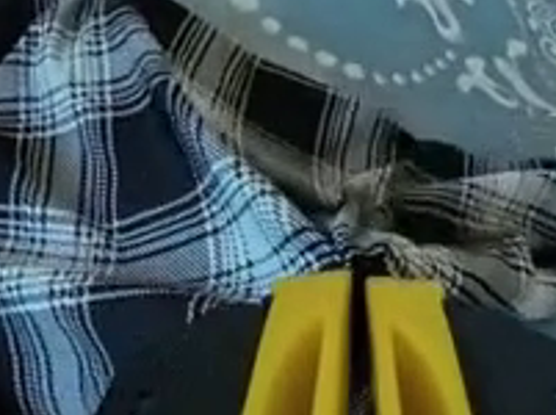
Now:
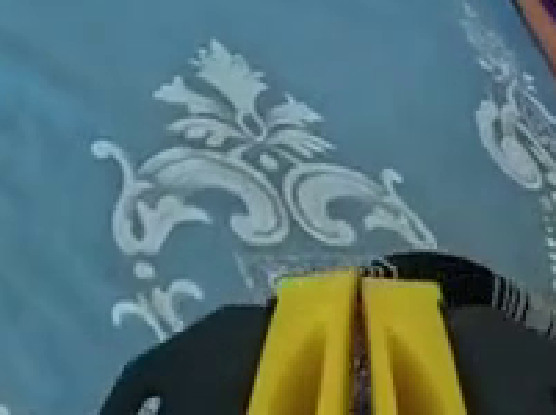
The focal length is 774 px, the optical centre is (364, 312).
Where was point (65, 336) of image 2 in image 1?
[357, 1]
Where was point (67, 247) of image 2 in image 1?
out of view
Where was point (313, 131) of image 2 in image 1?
out of view
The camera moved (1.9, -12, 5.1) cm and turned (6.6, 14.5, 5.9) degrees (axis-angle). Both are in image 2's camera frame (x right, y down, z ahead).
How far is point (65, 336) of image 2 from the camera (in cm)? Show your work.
Match in image 1: (357, 1)
Lens distortion: too large to triangulate
Estimated depth ~ 33.2 cm
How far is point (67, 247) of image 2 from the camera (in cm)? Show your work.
Match in image 1: out of view, so can't triangulate
Estimated depth ~ 35.4 cm
